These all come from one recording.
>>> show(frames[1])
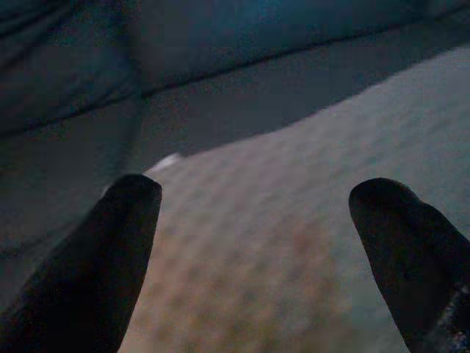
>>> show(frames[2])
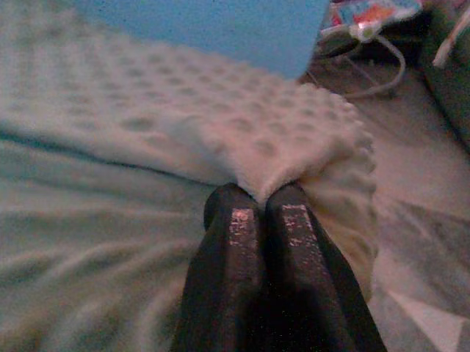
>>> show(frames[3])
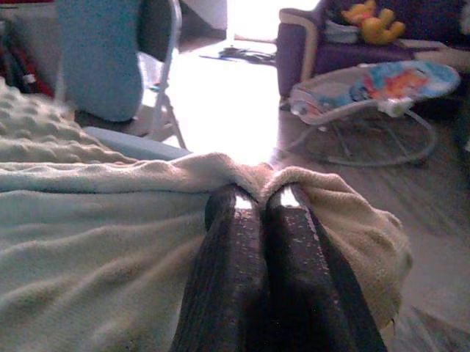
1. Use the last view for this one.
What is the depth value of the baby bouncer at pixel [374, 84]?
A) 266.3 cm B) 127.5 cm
B
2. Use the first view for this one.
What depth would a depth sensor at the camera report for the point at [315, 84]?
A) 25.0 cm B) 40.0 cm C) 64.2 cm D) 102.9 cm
B
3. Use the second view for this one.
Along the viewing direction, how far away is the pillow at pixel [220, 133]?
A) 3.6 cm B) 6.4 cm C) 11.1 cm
C
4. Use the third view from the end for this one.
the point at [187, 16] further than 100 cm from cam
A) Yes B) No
B
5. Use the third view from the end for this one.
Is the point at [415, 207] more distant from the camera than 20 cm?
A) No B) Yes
A
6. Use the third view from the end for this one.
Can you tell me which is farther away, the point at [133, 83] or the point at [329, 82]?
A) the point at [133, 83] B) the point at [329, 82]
A
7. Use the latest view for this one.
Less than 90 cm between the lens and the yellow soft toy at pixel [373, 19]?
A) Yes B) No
B
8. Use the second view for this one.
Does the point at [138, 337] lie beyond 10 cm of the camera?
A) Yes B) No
B
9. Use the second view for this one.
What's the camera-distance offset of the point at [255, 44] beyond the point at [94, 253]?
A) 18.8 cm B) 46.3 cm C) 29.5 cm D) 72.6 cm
A
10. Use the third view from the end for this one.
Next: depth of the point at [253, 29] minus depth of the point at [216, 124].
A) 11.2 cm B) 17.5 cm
A
